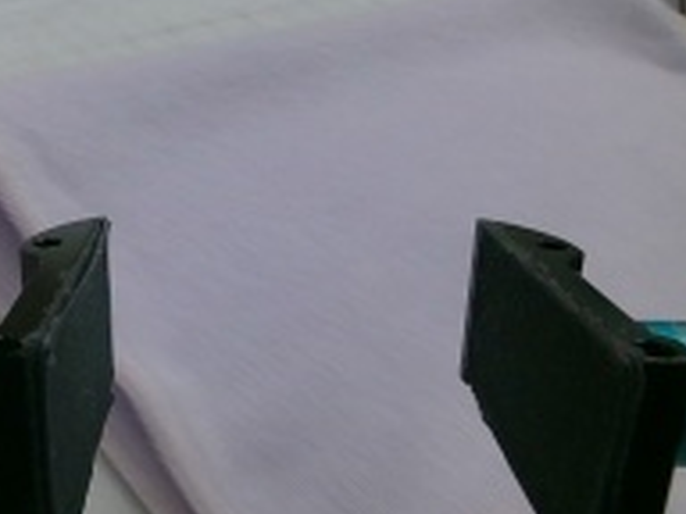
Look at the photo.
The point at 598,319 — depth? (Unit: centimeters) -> 8.2 cm
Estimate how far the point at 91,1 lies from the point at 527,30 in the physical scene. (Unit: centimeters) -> 20.7 cm
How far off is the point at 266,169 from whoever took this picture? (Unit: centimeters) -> 23.6 cm
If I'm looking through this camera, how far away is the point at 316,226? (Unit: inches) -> 8.9 in
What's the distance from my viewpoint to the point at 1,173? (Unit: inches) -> 7.0 in
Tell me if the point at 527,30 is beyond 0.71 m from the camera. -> No
